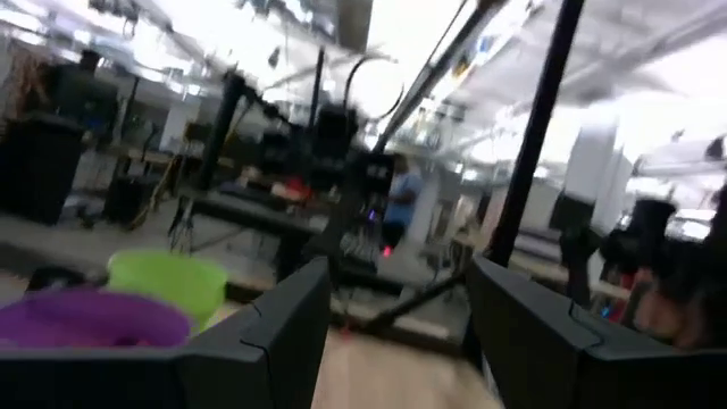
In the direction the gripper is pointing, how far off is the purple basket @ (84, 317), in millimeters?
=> ~204 millimeters
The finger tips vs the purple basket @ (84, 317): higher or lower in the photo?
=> higher
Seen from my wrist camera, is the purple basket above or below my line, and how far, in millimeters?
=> 169 millimeters down
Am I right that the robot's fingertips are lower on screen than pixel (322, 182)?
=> yes
